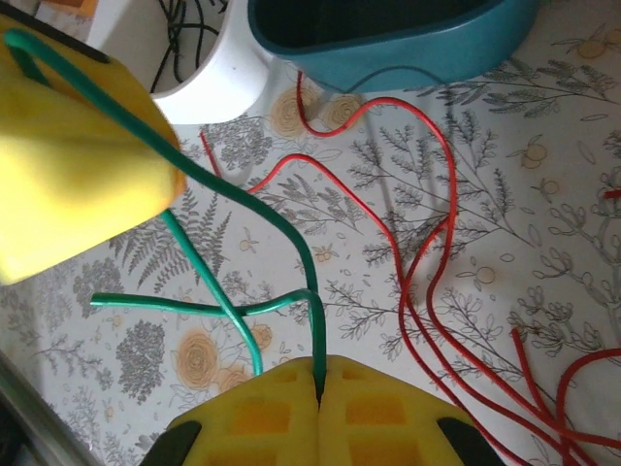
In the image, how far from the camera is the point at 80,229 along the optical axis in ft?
0.24

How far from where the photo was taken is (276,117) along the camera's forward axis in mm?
285

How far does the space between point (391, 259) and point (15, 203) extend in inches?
7.29

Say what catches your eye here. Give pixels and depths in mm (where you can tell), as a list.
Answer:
- red cable (427, 242)
- white bowl (208, 68): 235 mm
- green cable (282, 228)
- black cable (179, 29)

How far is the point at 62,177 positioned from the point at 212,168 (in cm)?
24.4

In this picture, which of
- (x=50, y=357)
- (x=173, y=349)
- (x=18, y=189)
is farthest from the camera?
(x=50, y=357)

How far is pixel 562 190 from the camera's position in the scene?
0.19m

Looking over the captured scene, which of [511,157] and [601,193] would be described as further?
[511,157]

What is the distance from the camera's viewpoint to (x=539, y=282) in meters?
0.18

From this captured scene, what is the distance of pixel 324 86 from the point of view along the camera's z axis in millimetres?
247

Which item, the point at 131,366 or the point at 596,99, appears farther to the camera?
the point at 131,366

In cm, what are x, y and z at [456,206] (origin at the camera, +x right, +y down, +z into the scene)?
(7.8, -1.4, 20.5)

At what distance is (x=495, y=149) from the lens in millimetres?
207

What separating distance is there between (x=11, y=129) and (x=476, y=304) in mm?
197

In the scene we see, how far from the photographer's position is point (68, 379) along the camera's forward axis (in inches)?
13.26

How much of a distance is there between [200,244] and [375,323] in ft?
0.50

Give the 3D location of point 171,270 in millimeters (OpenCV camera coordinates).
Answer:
(-114, 30, 303)

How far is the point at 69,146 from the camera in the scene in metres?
0.07
